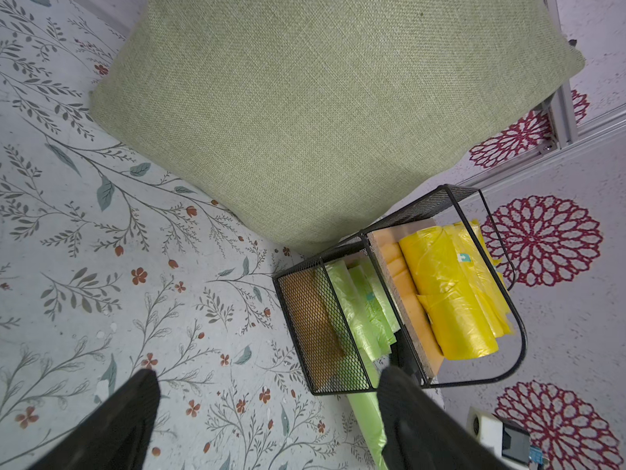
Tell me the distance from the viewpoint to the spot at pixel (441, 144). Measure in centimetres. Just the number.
30.7
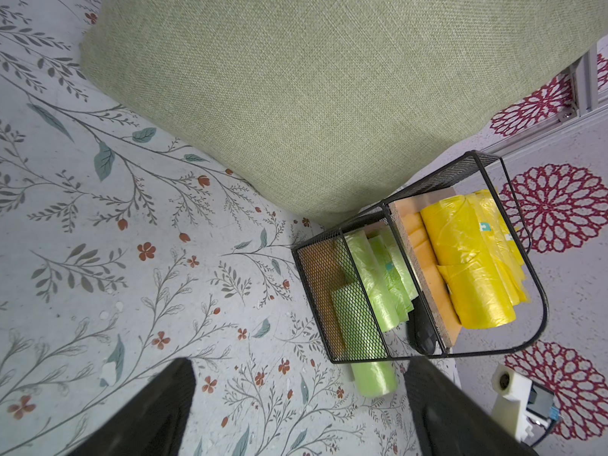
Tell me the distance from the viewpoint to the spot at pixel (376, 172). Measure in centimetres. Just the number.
29.5
